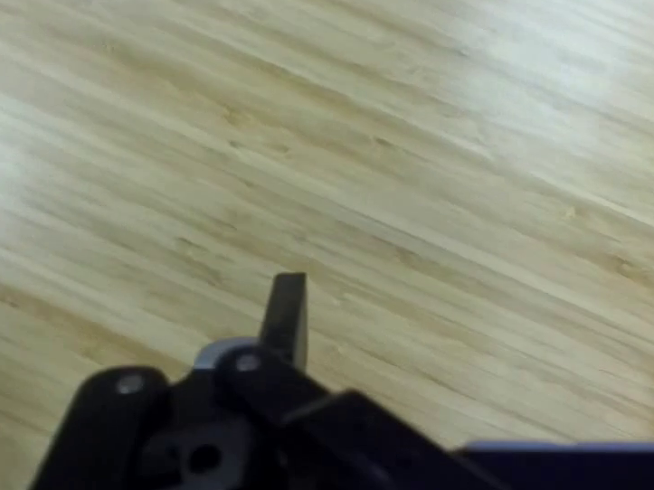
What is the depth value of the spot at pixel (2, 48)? 34.5 centimeters.
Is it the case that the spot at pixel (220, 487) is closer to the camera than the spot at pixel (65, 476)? Nope.
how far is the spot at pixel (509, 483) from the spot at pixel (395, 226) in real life 25.0 centimeters.
